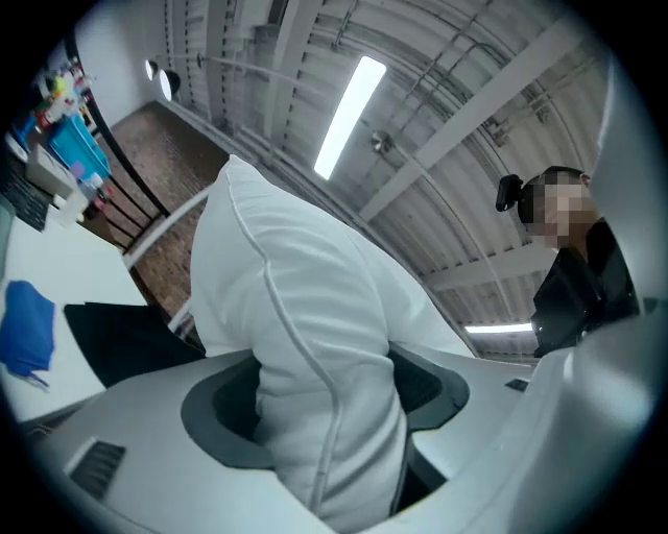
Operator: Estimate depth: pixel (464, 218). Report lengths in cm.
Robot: 152.0 centimetres
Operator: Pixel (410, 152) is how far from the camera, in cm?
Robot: 139.0 centimetres
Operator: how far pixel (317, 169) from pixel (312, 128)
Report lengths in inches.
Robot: 35.8 inches
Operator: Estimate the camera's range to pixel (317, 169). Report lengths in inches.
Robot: 61.4 inches
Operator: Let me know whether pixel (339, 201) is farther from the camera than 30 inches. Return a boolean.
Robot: true
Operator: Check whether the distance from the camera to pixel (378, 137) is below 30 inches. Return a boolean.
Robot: false
